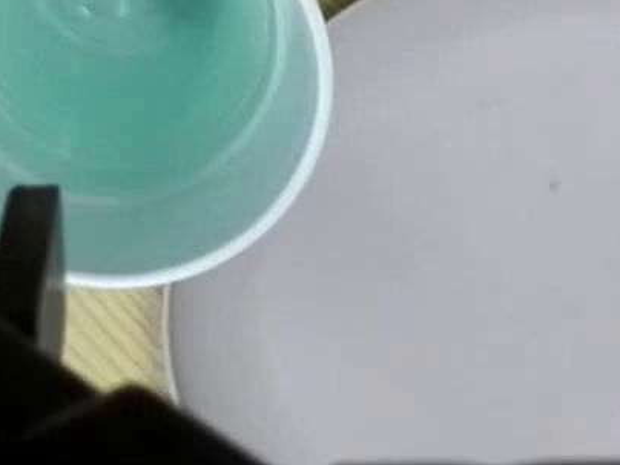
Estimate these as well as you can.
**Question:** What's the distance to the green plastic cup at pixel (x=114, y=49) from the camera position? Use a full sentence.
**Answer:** From where the picture was taken, the green plastic cup at pixel (x=114, y=49) is about 34.0 centimeters away.

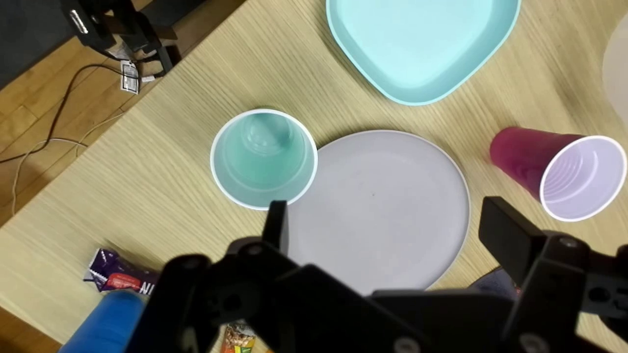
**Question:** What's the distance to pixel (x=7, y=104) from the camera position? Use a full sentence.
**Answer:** From where the picture was taken, pixel (x=7, y=104) is about 108.7 centimeters away.

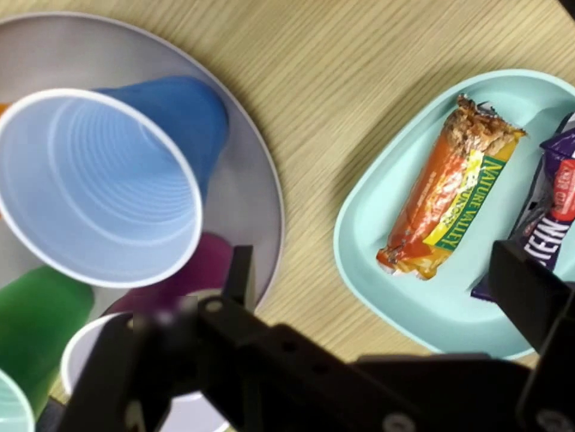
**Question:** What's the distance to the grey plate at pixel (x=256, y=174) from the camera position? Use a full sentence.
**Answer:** From where the picture was taken, the grey plate at pixel (x=256, y=174) is about 30.4 centimeters away.

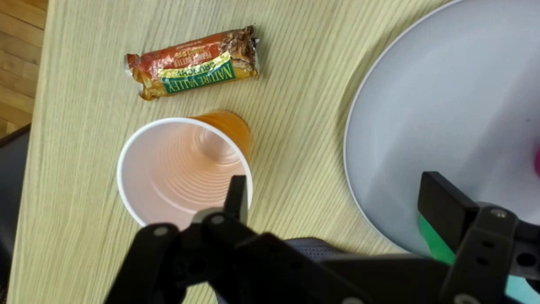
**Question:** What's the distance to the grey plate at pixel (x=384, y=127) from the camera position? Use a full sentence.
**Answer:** From where the picture was taken, the grey plate at pixel (x=384, y=127) is about 30.9 centimeters away.

